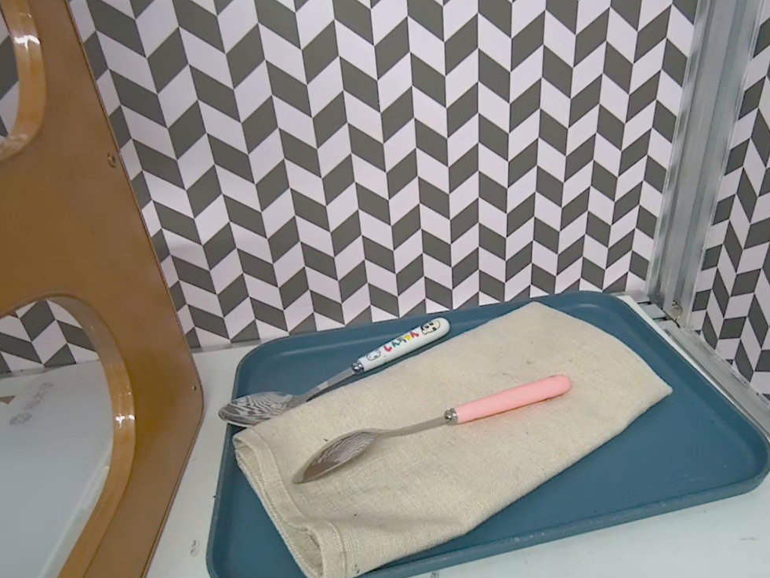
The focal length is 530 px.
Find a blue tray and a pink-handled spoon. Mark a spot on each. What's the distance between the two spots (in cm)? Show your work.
Blue tray: pixel (702, 483), depth ≈ 29.9 cm
Pink-handled spoon: pixel (508, 398), depth ≈ 33.8 cm
Gap across the image ≈ 11.1 cm
Depth gap = 33.8 − 29.9 = 3.9 cm
Total distance = √(gap across the image² + depth gap²) = √(11.1² + 3.9²) = 11.8 cm
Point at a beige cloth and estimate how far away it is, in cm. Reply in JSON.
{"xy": [459, 499], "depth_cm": 28.0}
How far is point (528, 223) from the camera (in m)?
0.48
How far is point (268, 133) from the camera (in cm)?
40.5
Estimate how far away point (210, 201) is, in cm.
42.5
